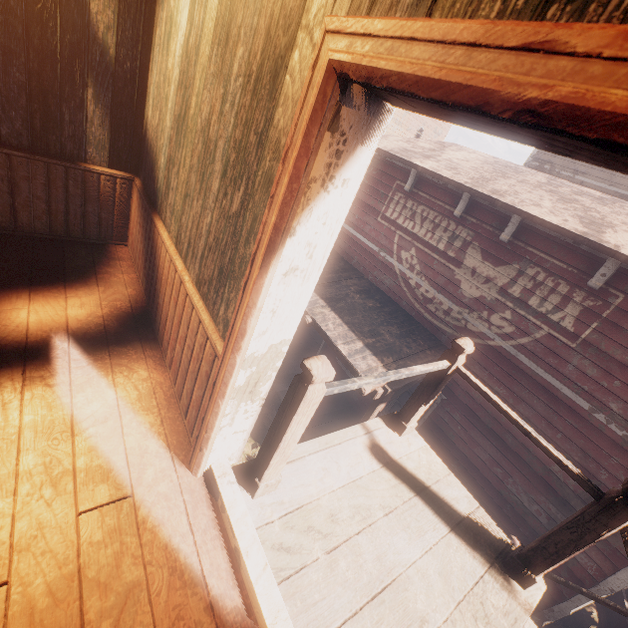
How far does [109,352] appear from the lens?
2.53 m

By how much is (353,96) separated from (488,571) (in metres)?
3.16

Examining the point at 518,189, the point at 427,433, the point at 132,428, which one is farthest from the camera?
the point at 427,433

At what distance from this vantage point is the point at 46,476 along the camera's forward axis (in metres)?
1.71

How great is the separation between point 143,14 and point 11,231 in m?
2.46

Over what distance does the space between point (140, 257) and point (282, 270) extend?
267 centimetres

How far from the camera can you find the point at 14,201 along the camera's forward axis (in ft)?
10.3

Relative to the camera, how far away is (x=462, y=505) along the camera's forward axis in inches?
109

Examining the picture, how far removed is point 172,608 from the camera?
58.6 inches

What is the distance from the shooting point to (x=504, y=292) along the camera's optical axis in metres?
5.96

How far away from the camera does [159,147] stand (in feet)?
9.27

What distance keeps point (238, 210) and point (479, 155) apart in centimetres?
849

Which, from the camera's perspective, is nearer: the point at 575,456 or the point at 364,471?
the point at 364,471

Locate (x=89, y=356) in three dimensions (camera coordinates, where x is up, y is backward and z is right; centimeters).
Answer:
(-32, -243, -171)

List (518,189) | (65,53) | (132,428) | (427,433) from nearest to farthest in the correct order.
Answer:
(132,428), (65,53), (518,189), (427,433)

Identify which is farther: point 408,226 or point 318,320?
point 408,226

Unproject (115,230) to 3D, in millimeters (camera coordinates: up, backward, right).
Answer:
(984, -3761, -2351)

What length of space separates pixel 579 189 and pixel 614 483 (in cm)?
538

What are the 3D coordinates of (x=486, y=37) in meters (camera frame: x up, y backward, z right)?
(0.53, -0.61, 0.33)

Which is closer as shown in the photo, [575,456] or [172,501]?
[172,501]

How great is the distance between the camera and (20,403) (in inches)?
77.6

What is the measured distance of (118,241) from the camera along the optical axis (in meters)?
3.85

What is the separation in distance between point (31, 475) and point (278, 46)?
2.42 metres
